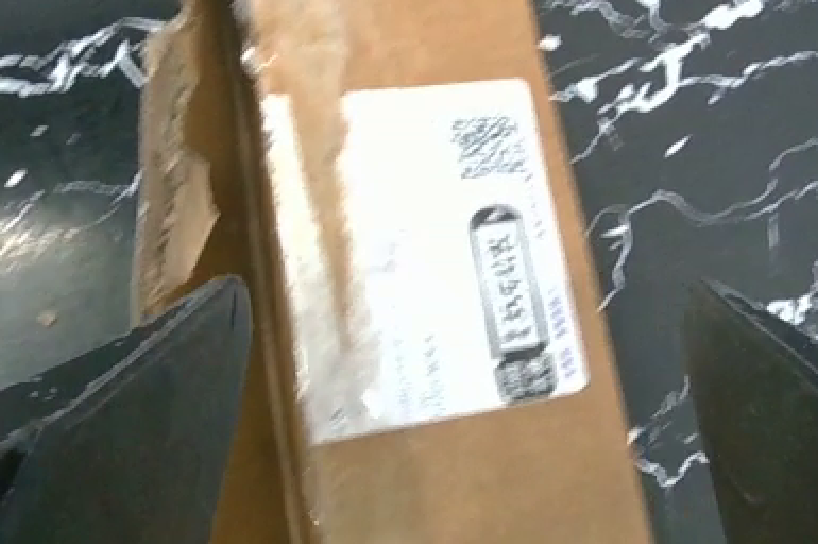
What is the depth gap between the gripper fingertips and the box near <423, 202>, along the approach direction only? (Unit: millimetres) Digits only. 38
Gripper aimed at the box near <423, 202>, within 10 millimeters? Nope
